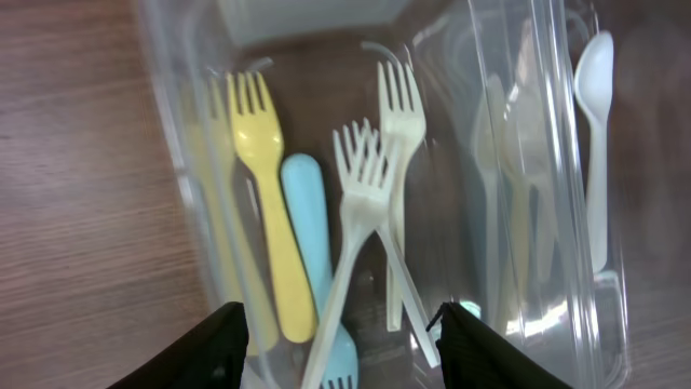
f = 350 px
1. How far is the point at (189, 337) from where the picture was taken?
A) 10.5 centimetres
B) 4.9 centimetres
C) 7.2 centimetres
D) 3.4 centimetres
C) 7.2 centimetres
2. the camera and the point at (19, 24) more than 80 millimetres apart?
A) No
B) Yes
B) Yes
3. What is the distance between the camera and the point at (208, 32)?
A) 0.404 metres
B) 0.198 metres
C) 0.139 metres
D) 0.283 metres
B) 0.198 metres
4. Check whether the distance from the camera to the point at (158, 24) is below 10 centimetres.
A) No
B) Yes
A) No
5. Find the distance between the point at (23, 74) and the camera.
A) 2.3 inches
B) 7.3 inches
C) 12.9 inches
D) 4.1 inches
B) 7.3 inches
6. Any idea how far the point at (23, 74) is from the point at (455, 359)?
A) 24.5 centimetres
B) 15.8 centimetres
A) 24.5 centimetres
